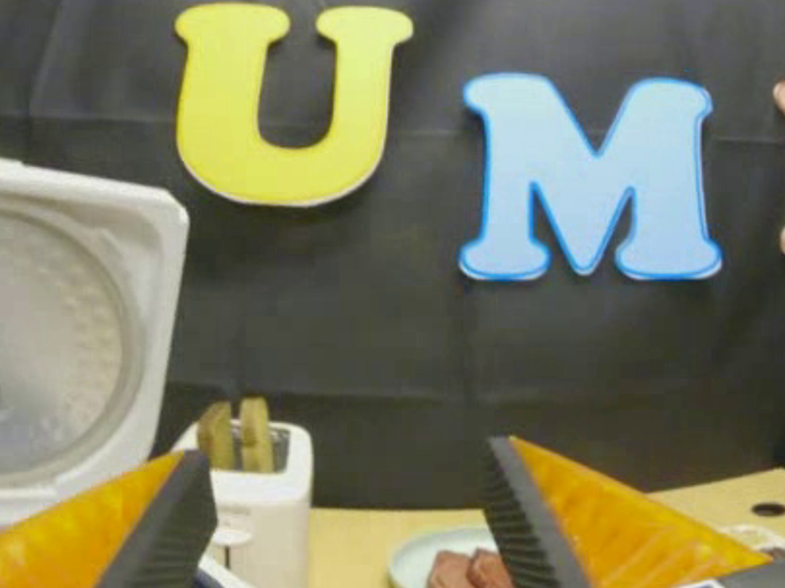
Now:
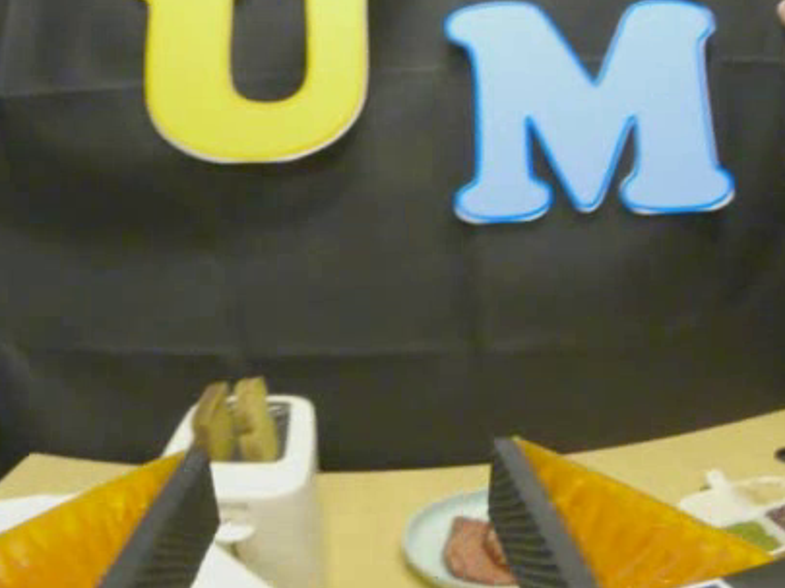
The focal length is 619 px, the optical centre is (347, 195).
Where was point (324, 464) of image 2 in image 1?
[318, 493]
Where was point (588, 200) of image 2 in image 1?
[584, 263]
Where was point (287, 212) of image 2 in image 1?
[298, 256]
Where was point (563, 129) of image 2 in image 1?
[565, 195]
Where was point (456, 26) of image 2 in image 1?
[472, 93]
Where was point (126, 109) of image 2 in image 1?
[155, 142]
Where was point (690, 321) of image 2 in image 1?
[675, 381]
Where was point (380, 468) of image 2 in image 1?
[369, 507]
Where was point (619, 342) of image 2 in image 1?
[605, 398]
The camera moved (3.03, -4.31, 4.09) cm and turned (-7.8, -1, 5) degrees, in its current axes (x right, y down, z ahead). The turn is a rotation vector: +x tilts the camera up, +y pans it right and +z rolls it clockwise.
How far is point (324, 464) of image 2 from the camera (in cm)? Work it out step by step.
Match in image 1: (318, 493)
Lens distortion: too large to triangulate
Depth ≈ 80.3 cm
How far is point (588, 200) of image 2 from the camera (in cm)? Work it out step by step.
Match in image 1: (584, 263)
Lens distortion: too large to triangulate
Depth ≈ 76.6 cm
